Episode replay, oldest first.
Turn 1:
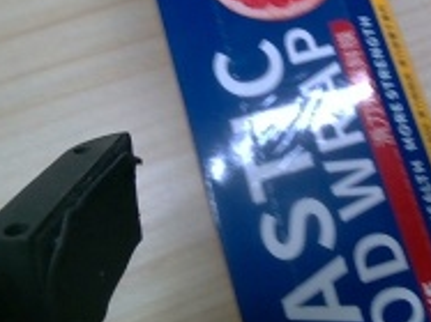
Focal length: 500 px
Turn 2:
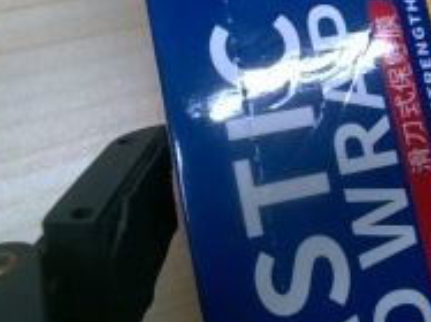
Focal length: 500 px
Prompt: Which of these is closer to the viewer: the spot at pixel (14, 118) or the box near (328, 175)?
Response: the box near (328, 175)

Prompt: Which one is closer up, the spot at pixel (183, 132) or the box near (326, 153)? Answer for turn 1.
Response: the box near (326, 153)

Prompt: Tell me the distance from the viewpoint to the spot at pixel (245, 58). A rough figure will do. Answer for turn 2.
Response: about 7 cm

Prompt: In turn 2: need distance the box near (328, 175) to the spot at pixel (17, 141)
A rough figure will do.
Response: about 8 cm

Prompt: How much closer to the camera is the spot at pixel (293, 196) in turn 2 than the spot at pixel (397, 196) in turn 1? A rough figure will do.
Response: 3 cm

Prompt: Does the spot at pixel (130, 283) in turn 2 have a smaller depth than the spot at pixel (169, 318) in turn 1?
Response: yes

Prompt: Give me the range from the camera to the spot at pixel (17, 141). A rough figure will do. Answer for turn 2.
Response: about 12 cm

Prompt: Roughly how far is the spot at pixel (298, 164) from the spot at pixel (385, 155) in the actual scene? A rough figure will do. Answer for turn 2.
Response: about 2 cm

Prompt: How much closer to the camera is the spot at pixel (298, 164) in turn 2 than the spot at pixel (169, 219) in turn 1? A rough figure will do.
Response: 8 cm

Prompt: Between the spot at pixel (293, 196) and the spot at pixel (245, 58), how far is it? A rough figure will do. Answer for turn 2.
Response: about 2 cm

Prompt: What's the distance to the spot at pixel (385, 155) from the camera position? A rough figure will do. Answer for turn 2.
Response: about 8 cm

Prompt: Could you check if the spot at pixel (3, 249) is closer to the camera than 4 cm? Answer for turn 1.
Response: no

